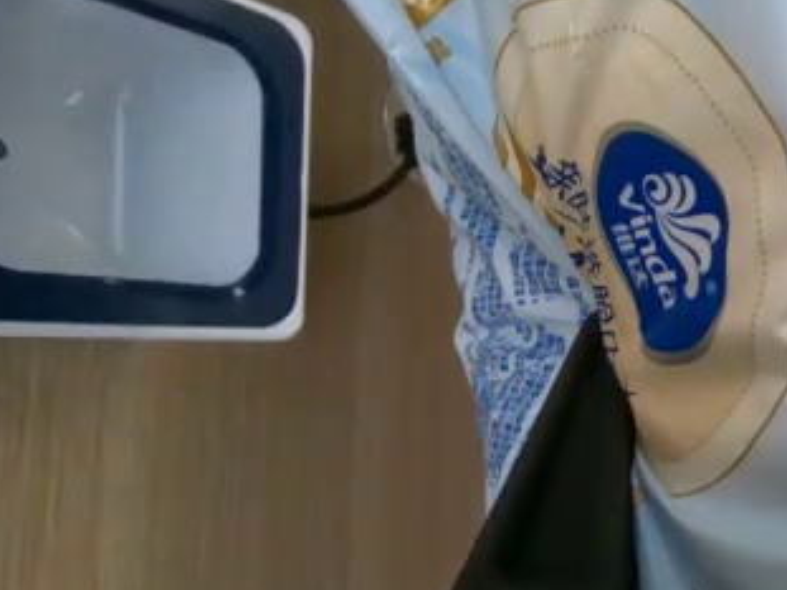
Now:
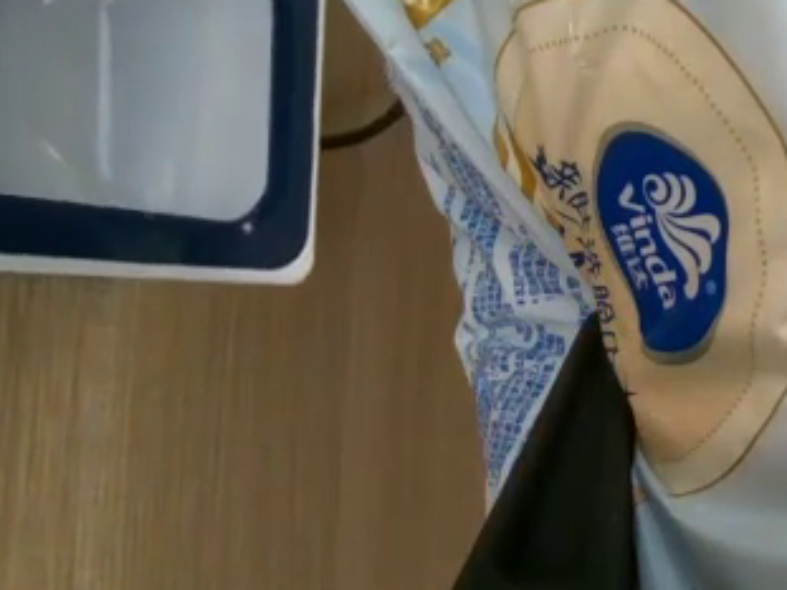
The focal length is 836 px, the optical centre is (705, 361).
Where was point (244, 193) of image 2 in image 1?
[239, 261]
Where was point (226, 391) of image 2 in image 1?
[239, 440]
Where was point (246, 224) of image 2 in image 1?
[239, 287]
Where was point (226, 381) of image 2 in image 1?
[239, 431]
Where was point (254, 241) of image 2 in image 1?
[250, 303]
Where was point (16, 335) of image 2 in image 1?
[47, 393]
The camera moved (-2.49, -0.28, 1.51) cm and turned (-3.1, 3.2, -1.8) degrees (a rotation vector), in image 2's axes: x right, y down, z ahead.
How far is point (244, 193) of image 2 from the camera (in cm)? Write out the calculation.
Match in image 1: (239, 261)
Lens distortion: small
With the camera's turn undone = (239, 261) rotated by (3.1, -3.2, 1.8) degrees = (176, 195)
Parallax in x = 176 - 244 = -68 px
Pixels from centre = 176 - 705 = -529 px
Depth = (focal length * move right - pixels from centre * move ahead) / parallax = (836 * (-2.49) - (-529) * 1.51) / (-68) = (-2081.64 - (-798.79)) / (-68) = -1282.85 / (-68) = 18.9 cm
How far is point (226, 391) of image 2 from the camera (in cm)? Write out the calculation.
Match in image 1: (239, 440)
Lens distortion: small
With the camera's turn undone = (239, 440) rotated by (3.1, -3.2, 1.8) degrees = (176, 381)
Parallax in x = 176 - 226 = -50 px
Pixels from centre = 176 - 705 = -529 px
Depth = (focal length * move right - pixels from centre * move ahead) / parallax = (836 * (-2.49) - (-529) * 1.51) / (-50) = (-2081.64 - (-798.79)) / (-50) = -1282.85 / (-50) = 25.7 cm
